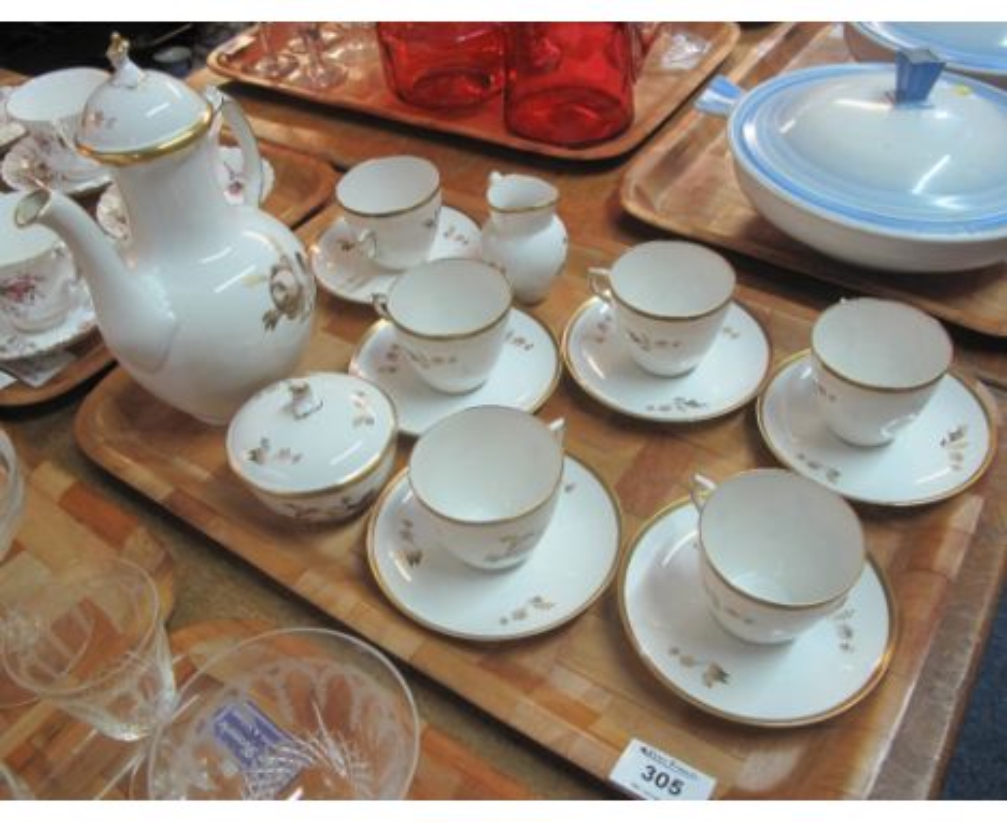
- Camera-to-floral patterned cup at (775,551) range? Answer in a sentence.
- The camera's distance to the floral patterned cup at (775,551) comes out to 62.5 cm.
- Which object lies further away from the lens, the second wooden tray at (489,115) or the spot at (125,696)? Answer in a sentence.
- Ranking the second wooden tray at (489,115) and the spot at (125,696) by depth, the farther comes out as the second wooden tray at (489,115).
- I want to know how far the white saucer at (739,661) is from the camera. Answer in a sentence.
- From the lens, the white saucer at (739,661) is about 59.1 cm away.
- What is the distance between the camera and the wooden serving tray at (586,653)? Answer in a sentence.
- In camera coordinates, the wooden serving tray at (586,653) has a depth of 61.3 cm.
